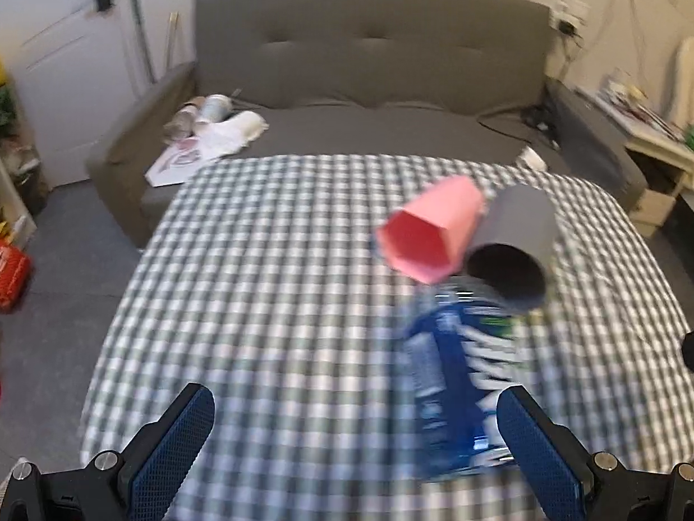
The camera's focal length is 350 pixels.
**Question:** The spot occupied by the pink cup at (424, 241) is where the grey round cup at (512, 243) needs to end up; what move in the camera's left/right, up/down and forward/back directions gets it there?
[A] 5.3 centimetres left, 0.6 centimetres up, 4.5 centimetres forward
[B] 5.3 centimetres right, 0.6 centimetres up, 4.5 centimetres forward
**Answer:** [A] 5.3 centimetres left, 0.6 centimetres up, 4.5 centimetres forward

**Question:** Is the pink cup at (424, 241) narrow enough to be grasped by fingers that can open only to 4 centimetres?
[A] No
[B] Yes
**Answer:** [A] No

